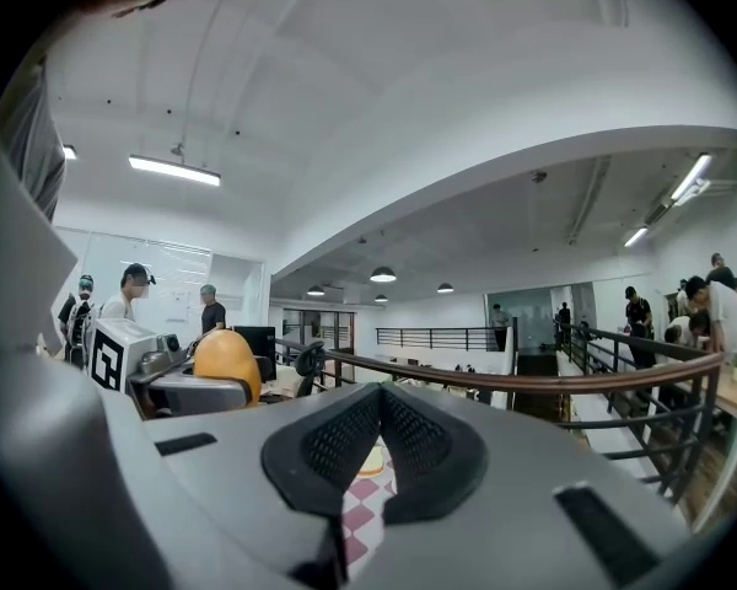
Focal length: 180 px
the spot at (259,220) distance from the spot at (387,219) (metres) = 2.87
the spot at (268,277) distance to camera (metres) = 3.18
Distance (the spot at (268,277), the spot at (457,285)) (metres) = 5.86
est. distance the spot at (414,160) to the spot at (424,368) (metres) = 1.47
